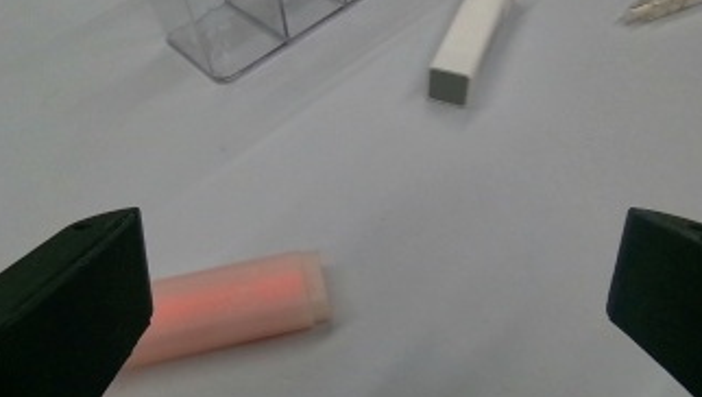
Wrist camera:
Query: How far off is the spot at pixel <382, 66> from the spot at pixel <509, 284> in millimetres? Digits only.
Result: 126
Query: From the spot at pixel <114, 203>, how far is the spot at pixel <362, 201> in millimetres? Digits only.
Result: 105
Query: In the actual world, the spot at pixel <563, 265> is how far from the spot at pixel <463, 262> in millimetres? Digits only.
Result: 36
Query: Could you estimate how far the spot at pixel <114, 203> is from the camera in millimetres? Digits only.
Result: 199
Query: Would the spot at pixel <382, 66> be more than 150 millimetres from the camera in this shot? Write 1 for yes and 0 for no.
Result: 1
Query: Tell me the distance from the viewpoint to the spot at pixel <258, 341>. (in millimetres) Digits only.
Result: 161
Query: How far is the spot at pixel <563, 265> from me, looking through this camera in millimetres? Digits only.
Result: 171
